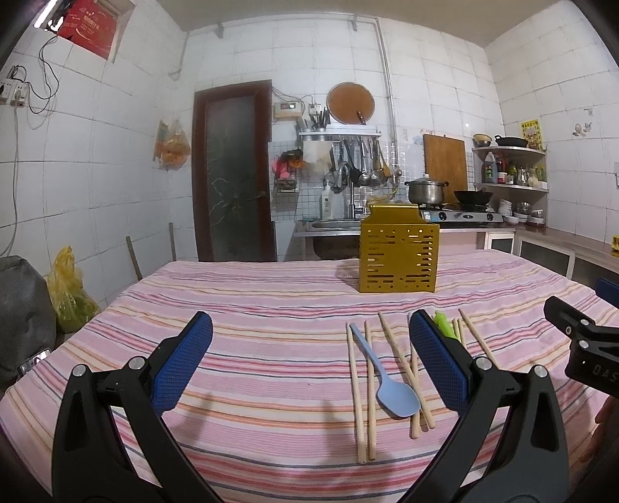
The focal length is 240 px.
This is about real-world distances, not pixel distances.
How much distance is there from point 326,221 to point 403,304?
49.96 inches

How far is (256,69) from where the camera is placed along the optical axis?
59.58 inches

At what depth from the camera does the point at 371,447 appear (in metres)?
0.130

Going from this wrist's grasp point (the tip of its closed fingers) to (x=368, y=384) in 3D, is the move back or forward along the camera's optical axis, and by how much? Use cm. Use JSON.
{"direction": "forward", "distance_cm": 7.5}

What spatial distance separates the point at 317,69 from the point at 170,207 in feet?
5.401

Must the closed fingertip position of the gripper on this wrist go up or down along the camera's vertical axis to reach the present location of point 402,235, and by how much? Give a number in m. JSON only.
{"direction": "up", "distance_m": 0.055}

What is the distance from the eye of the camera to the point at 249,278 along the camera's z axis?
0.523 meters

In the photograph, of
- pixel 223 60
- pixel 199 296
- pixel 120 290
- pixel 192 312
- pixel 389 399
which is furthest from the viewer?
pixel 223 60

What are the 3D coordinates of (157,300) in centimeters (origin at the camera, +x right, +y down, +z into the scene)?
(-29.1, 10.3, 38.3)

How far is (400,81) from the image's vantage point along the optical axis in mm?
1544

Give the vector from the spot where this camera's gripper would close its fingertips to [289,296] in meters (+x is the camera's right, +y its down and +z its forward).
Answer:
(-0.036, 0.055, 0.299)

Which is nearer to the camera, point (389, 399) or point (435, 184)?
point (389, 399)

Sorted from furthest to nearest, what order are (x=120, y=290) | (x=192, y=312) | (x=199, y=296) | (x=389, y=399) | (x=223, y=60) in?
(x=223, y=60) > (x=120, y=290) > (x=199, y=296) > (x=192, y=312) > (x=389, y=399)

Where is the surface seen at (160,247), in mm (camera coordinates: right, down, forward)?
(-1156, 1, 1605)

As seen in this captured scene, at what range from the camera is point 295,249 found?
1812 millimetres

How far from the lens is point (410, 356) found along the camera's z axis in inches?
9.50

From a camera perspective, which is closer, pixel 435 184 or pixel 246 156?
pixel 435 184

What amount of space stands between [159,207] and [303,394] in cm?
186.8

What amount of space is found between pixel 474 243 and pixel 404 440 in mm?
1547

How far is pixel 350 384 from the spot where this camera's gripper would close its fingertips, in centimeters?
13.6

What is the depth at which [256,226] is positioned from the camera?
179.5 cm

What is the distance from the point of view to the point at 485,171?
62.35 inches

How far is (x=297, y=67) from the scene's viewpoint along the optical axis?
1518mm

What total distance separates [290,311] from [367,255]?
0.172 meters

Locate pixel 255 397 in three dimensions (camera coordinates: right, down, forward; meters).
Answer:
(-0.052, 0.145, 0.193)

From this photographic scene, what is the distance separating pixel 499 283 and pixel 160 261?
1.966 metres

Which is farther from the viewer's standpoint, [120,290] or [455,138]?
[455,138]
